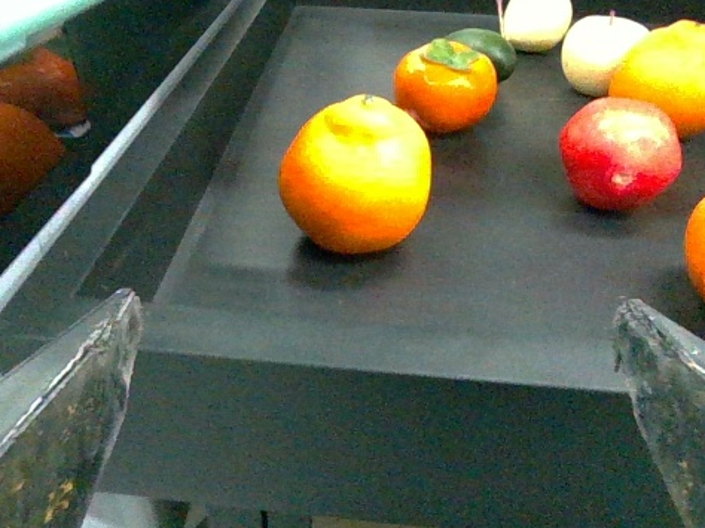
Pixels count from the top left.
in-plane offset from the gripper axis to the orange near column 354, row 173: right by 0.3 inches; down by 3.3 inches
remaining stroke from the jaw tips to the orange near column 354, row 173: 8.0 inches
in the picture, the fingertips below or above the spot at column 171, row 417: above
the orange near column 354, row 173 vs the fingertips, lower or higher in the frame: higher
